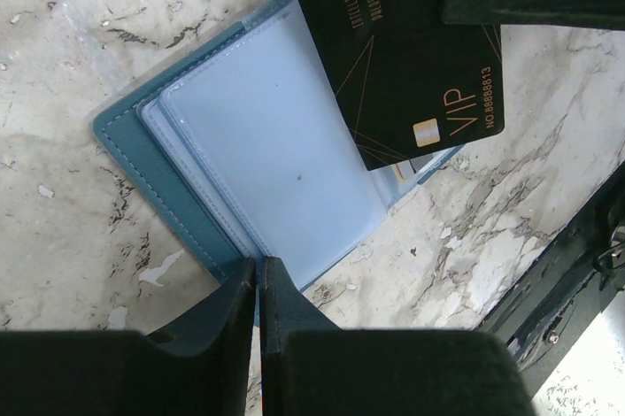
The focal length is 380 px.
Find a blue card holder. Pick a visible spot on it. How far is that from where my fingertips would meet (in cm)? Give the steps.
Where the fingertips would meet: pixel (259, 265), depth ≈ 14.9 cm
Blue card holder: pixel (226, 139), depth ≈ 12.7 cm
Forward = object depth - fingertip depth = 12.7 - 14.9 = -2.2 cm
Right of the fingertips ≈ -1.0 cm
Down from the fingertips ≈ -4.4 cm
Total distance = sqrt(forward^2 + right^2 + down^2) = sqrt((-2.2)^2 + (-1.0)^2 + (-4.4)^2) = 5.0 cm
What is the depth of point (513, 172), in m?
0.227
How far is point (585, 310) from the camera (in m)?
0.320
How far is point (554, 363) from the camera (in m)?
0.318
